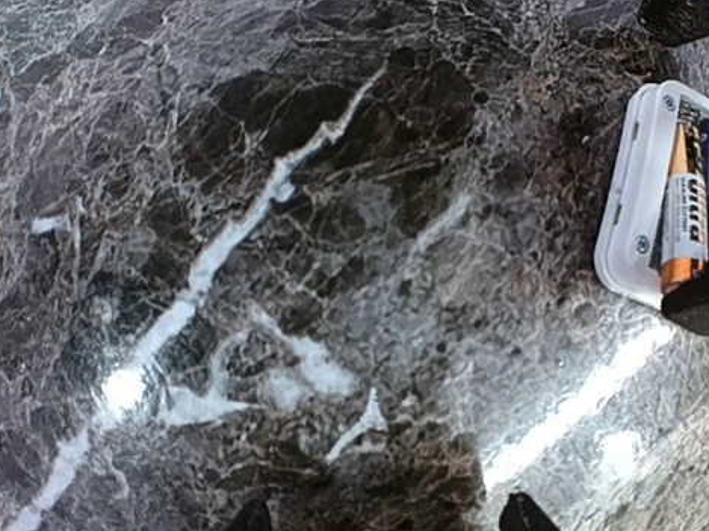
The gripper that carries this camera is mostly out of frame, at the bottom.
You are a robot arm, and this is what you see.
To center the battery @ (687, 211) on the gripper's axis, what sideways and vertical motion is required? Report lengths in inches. 2.5 right / 2.1 up
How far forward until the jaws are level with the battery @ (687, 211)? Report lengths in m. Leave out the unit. 0.030
